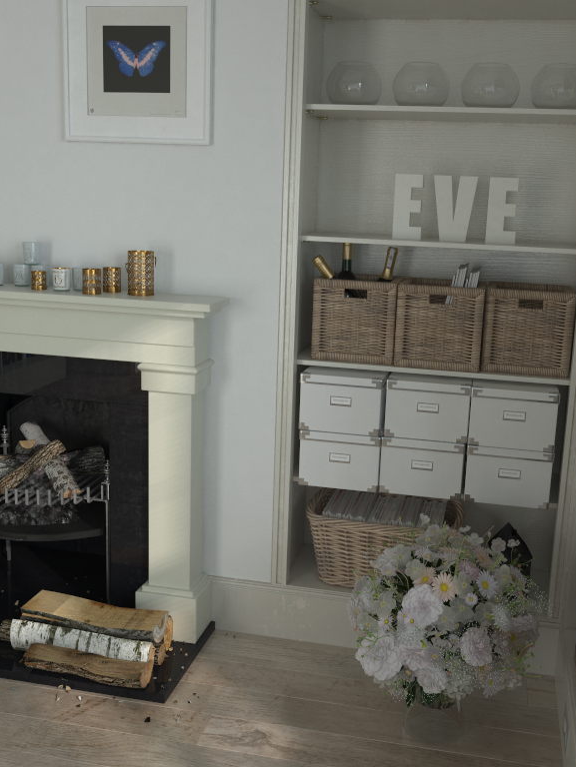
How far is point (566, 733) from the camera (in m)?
2.451
